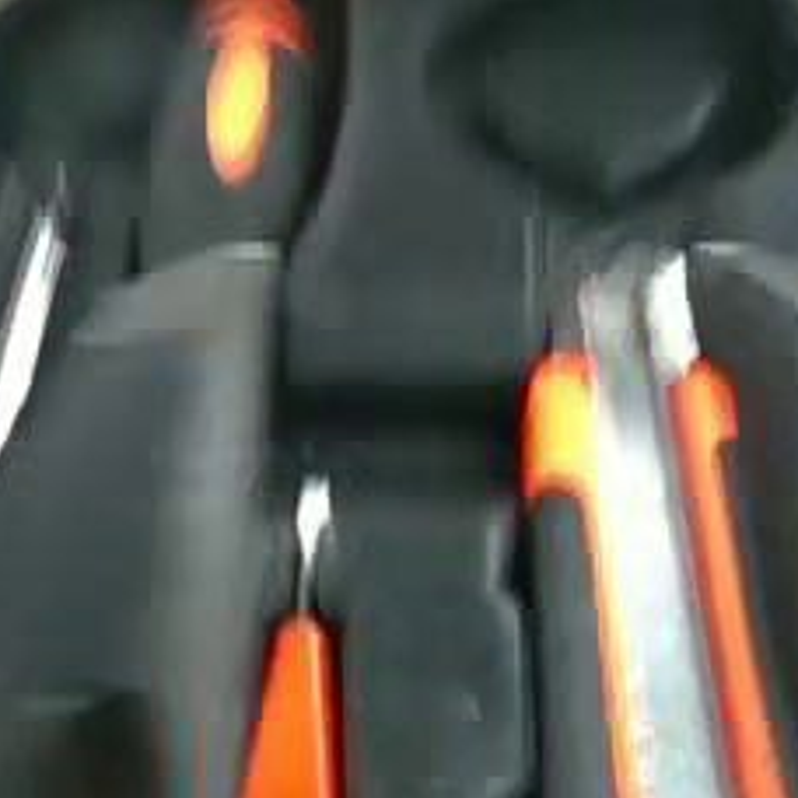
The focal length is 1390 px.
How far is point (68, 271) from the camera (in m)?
0.202
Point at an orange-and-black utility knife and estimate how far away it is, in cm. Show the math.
Position in the image: (229, 162)
Edges: (160, 117), (313, 135)
Size in pixels = √((313 - 160)² + (135 - 117)²) = 154 px
Actual size ≈ 2.4 cm
Depth = focal length × actual size / size in pixels = 1390 × 2.4 / 154 = 21.7 cm
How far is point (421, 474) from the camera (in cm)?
17.2
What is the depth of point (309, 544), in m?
0.164
